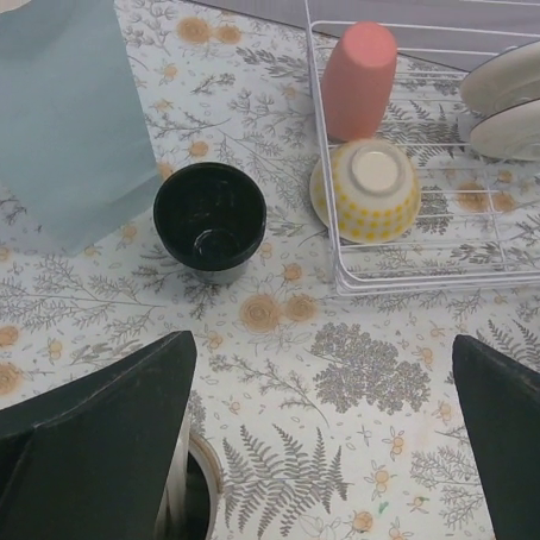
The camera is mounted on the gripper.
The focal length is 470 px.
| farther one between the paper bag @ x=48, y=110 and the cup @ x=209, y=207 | The cup |
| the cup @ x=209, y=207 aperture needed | 9.2 cm |
